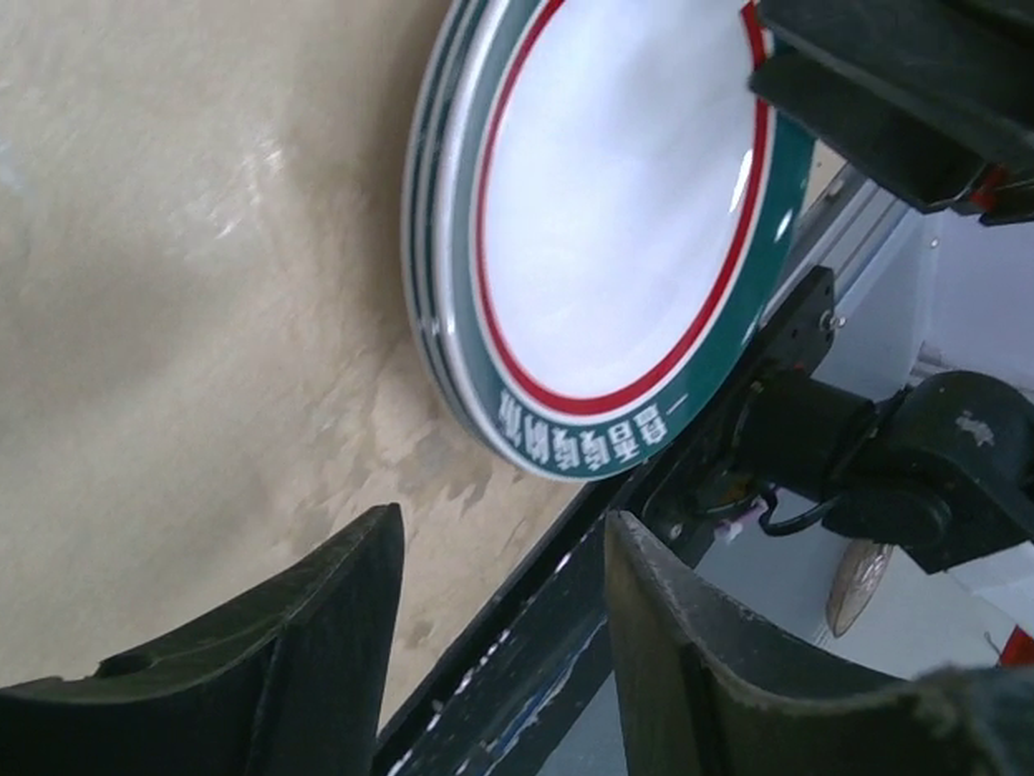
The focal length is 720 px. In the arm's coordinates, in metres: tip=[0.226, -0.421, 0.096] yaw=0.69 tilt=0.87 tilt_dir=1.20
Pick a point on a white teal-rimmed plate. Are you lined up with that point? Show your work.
White teal-rimmed plate: pixel (608, 173)
Going straight down, the gripper lands at: (295, 394)
Error right in the image ~ 0.117 m
Error up in the image ~ 0.050 m
Image right, in the arm's axes = (cos(yaw), sin(yaw)) = (cos(0.69), sin(0.69)) = (0.771, 0.637)
Image up, in the arm's axes = (-sin(yaw), cos(yaw)) = (-0.637, 0.771)
Move = error right * image right + error up * image up = 0.117 * (0.771, 0.637) + 0.050 * (-0.637, 0.771) = (0.058, 0.113) m
Goal = tip + move = (0.226, -0.421) + (0.058, 0.113) = (0.284, -0.308) m
Distance to move = sqrt(0.058**2 + 0.113**2) = 0.127 m
Lined up (within 0.02 m)? 0.127 >= 0.02, so no
